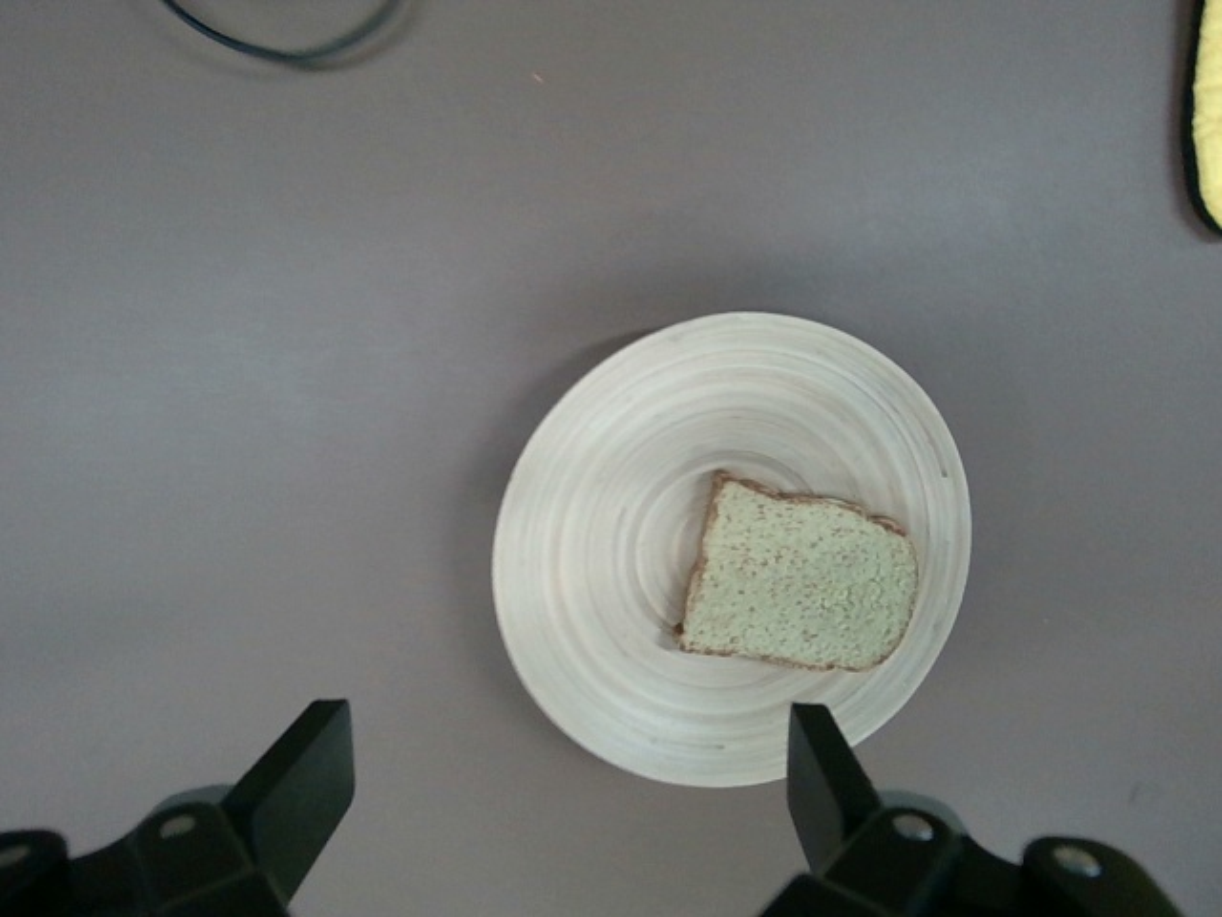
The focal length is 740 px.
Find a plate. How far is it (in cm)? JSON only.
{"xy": [783, 402], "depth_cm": 45.6}
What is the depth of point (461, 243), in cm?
43.5
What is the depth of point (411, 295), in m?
0.436
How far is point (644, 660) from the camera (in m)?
0.482
